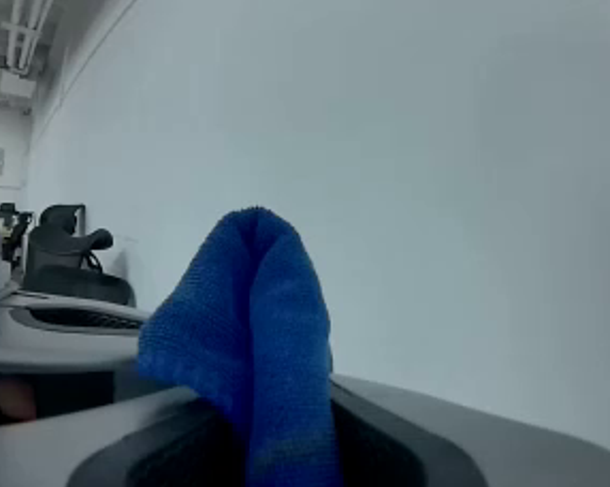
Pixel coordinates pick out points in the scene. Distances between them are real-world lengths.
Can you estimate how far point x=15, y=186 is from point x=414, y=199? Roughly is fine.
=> ~613 cm
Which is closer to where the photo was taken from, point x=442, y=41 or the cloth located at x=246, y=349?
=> the cloth located at x=246, y=349
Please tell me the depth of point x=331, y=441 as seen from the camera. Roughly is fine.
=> ~8 cm
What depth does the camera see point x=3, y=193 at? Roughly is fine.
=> ~396 cm
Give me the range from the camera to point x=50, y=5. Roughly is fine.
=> ~166 cm
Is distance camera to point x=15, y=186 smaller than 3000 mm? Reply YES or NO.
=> NO
